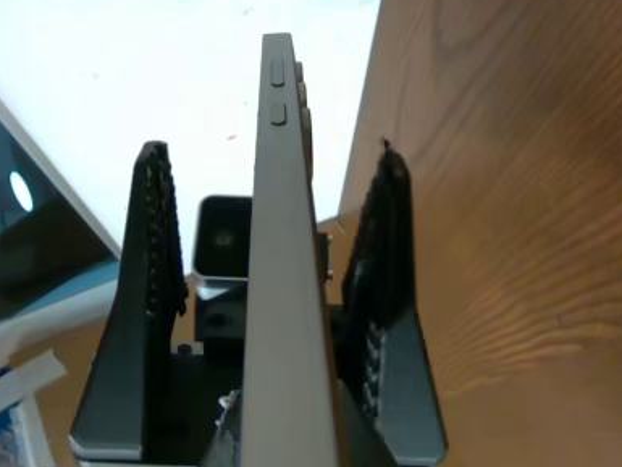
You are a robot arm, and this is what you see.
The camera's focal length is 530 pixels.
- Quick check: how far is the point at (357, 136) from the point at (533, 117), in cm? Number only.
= 34.4
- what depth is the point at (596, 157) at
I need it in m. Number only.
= 0.329
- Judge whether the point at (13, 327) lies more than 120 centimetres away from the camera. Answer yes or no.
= No
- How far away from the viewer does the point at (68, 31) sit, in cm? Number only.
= 39.1
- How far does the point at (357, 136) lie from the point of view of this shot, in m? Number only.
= 0.696
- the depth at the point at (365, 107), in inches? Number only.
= 25.0
